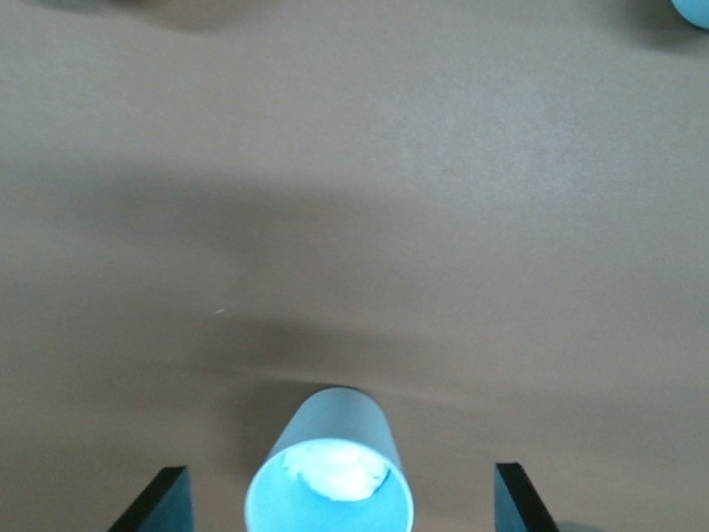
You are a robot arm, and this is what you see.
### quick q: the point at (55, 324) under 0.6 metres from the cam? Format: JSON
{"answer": true}

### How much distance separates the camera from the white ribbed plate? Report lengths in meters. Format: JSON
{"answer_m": null}

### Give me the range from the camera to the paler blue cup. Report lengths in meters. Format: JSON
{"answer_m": 0.276}

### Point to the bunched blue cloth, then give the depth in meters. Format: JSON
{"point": null, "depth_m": null}

